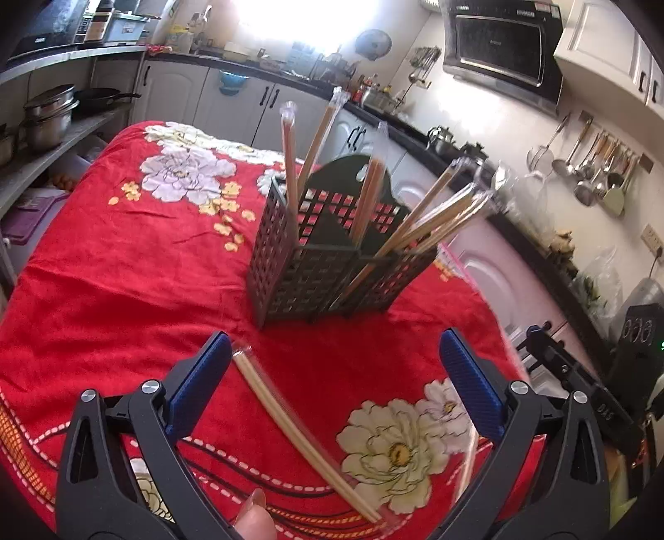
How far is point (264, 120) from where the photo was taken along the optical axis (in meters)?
1.348

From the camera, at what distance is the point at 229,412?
16.2cm

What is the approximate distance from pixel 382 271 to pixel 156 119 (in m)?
1.628

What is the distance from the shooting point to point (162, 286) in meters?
0.203

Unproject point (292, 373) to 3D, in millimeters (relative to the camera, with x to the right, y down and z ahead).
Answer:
(-34, 96, 212)

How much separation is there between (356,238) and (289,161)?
0.087 metres

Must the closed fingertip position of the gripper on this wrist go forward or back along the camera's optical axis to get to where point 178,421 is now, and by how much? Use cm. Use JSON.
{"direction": "back", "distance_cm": 7.3}

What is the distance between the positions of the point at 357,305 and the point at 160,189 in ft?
1.046

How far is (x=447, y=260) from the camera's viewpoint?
54.6 cm

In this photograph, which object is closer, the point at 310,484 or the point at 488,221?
the point at 310,484

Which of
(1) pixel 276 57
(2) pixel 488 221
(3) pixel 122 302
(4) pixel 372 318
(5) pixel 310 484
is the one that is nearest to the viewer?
(5) pixel 310 484

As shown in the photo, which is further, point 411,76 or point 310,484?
point 411,76

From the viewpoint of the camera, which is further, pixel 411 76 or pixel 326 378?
pixel 411 76

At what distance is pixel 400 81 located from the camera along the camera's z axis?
1674 millimetres

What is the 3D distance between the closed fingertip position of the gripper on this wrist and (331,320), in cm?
15.0

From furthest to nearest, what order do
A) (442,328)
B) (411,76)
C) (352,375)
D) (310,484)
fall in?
(411,76)
(442,328)
(352,375)
(310,484)

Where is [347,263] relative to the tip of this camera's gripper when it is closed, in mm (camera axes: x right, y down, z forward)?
(14, -36, 87)

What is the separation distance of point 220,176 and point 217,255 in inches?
7.04

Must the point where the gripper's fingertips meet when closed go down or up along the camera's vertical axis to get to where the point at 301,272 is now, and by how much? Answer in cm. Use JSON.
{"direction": "up", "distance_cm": 2.9}

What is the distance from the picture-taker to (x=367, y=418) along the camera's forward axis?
0.672 feet

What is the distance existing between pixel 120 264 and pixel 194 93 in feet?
4.700

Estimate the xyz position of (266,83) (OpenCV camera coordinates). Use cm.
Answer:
(-37.5, -105.3, 117.8)

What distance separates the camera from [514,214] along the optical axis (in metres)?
0.518

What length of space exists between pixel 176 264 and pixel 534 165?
1315 millimetres

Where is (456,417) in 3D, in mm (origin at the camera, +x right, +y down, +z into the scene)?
(151, 184, 242)

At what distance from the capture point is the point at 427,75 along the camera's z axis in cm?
144.2

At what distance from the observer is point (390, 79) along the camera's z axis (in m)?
1.752
